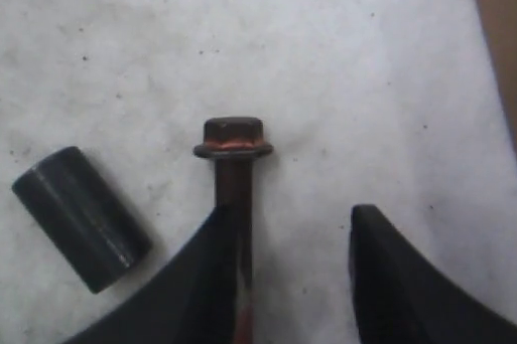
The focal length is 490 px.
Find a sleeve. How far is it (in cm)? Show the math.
Location: (83, 217)
Edges: (39, 161), (126, 271)
Size in pixels = √((126 - 39)² + (271 - 161)²) = 140 px
True size ≈ 3.4 cm
Distance = focal length · true size / size in pixels = 490 · 3.4 / 140 = 11.9 cm
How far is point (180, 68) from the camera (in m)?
0.14
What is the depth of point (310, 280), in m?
0.14
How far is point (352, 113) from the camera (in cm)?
13.9
